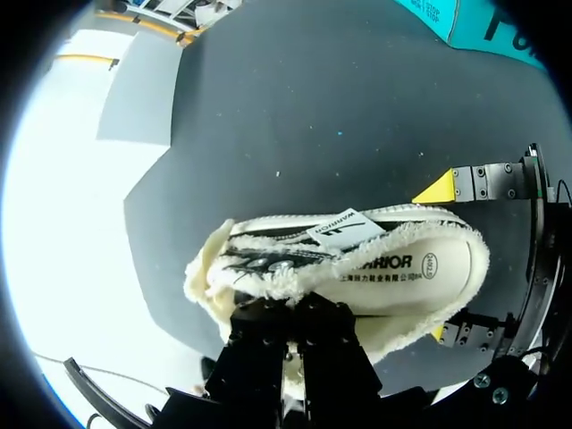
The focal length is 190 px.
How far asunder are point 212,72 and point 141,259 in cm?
42.8

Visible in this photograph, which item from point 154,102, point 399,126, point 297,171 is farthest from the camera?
point 154,102

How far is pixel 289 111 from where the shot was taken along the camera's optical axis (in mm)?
159

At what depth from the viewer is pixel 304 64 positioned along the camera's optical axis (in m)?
0.145

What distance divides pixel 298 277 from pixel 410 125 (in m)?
0.142

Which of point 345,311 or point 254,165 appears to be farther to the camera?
point 254,165

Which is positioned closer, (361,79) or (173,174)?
(361,79)

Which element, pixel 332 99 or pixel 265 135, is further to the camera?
pixel 265 135

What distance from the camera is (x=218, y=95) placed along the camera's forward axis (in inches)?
7.63

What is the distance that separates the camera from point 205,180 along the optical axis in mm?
213

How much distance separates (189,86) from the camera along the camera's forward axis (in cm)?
22.0

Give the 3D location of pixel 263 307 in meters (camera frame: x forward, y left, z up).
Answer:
(0.083, 0.013, -0.042)

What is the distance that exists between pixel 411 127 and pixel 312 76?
0.104 meters

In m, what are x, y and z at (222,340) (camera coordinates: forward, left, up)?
(0.242, 0.110, -0.193)

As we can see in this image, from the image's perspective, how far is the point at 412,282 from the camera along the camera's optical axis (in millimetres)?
104

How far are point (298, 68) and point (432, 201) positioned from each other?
173 millimetres

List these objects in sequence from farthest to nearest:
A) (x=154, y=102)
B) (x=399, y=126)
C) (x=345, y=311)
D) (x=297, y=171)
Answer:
1. (x=154, y=102)
2. (x=297, y=171)
3. (x=399, y=126)
4. (x=345, y=311)

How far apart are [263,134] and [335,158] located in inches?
3.03

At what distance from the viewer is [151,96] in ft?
0.679

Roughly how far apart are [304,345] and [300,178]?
131 mm

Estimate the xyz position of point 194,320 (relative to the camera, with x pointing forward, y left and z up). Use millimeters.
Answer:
(270, 172, -180)

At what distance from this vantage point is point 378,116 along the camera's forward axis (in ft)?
0.417

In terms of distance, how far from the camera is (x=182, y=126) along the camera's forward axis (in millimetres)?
228
